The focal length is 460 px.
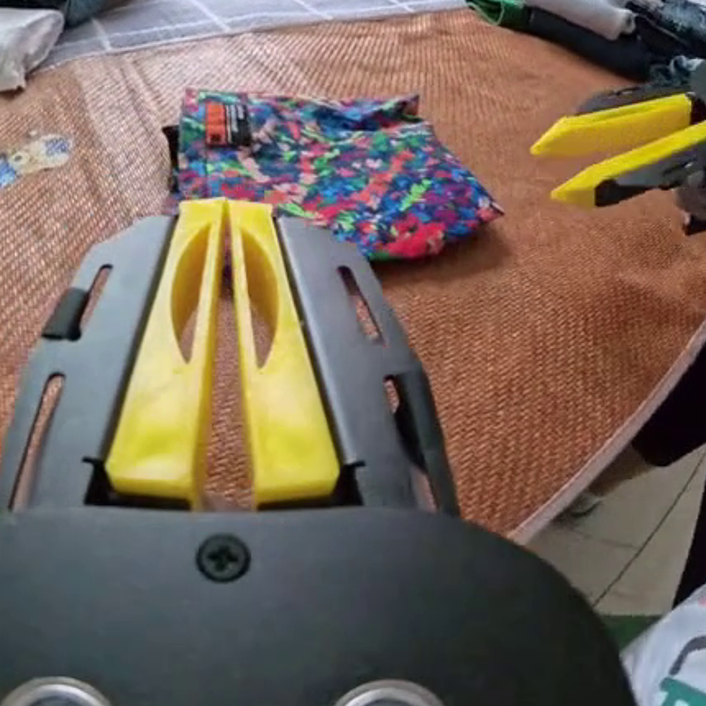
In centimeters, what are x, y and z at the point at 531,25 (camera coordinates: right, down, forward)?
(55.6, -83.7, 103.8)

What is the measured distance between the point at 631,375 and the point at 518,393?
0.165 meters

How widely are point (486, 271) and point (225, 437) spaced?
0.331 metres

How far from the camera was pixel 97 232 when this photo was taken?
0.451 metres

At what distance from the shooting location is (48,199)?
468 millimetres

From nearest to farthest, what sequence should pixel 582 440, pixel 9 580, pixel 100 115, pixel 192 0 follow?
1. pixel 9 580
2. pixel 582 440
3. pixel 100 115
4. pixel 192 0

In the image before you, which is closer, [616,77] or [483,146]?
[483,146]

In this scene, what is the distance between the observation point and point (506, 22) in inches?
41.69

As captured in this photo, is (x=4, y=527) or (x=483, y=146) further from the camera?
(x=483, y=146)

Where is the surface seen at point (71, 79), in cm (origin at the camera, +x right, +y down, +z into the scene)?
(-50.9, -48.3, 62.6)

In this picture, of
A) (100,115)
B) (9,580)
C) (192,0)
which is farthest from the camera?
(192,0)

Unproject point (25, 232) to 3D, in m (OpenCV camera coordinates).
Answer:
(-0.378, -0.121, 0.431)

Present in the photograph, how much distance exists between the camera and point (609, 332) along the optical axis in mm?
510

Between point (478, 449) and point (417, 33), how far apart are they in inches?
39.81

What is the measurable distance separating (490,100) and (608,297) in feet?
1.598

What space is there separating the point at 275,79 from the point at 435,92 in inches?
12.12

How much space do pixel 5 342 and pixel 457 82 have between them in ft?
2.891

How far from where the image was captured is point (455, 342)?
45.3 centimetres

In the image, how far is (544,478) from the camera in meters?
0.415

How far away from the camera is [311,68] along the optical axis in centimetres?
76.9

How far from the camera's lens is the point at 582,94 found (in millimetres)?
887

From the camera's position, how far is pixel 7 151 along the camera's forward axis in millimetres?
502

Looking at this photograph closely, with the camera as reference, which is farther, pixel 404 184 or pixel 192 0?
pixel 192 0
